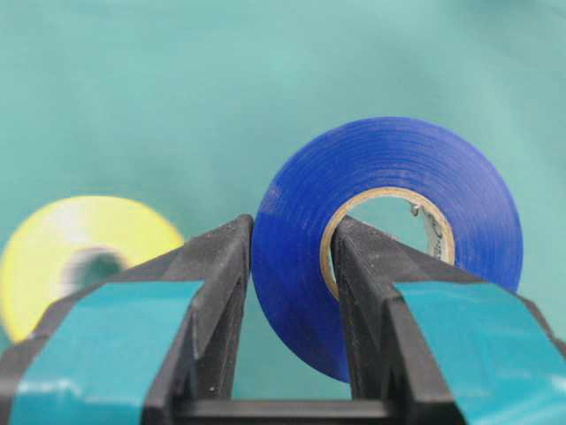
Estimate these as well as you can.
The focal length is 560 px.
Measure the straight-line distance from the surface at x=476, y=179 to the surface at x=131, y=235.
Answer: 5.6 in
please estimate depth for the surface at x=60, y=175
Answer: 10.0 in
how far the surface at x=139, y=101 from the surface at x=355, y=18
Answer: 4.4 in
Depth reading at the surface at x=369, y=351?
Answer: 4.1 in
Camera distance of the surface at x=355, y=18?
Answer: 10.6 in
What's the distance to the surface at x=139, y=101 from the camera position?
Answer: 10.3 in
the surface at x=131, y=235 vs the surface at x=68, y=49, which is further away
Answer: The surface at x=68, y=49
